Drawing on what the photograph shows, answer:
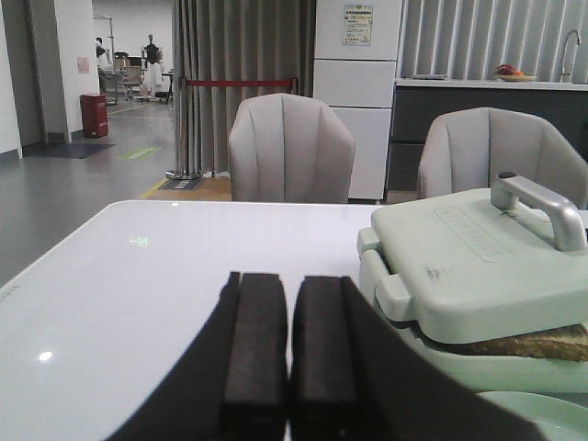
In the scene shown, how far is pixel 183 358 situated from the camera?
7.9cm

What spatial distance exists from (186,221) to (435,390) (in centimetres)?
76.4

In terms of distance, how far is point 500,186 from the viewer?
481 mm

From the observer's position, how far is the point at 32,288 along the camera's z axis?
1.812ft

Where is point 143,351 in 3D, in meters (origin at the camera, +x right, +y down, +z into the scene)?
(-0.146, 0.146, 0.438)

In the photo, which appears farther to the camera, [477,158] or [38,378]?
[477,158]

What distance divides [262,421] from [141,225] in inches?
29.48

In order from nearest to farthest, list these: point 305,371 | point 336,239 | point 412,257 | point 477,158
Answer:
point 305,371 < point 412,257 < point 336,239 < point 477,158

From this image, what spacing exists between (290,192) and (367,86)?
5.702ft

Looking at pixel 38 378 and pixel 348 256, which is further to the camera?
pixel 348 256

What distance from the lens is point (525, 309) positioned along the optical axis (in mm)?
344

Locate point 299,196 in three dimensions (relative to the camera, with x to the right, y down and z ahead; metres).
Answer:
(0.021, -0.016, 1.821)

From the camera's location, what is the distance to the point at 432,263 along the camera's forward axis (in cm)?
40.9

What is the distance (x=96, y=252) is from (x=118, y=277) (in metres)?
0.10

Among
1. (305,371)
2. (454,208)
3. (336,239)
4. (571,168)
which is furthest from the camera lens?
(571,168)

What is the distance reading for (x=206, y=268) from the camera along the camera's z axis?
0.62 m

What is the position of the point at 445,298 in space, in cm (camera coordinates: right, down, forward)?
(11.8, 7.7, 35.6)

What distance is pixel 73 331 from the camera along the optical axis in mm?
469

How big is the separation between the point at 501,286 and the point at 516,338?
0.04 m

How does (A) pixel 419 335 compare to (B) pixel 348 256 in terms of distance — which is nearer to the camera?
(A) pixel 419 335

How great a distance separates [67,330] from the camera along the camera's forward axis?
471mm

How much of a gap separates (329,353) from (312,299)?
0.68 inches

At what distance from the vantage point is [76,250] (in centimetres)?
67.0
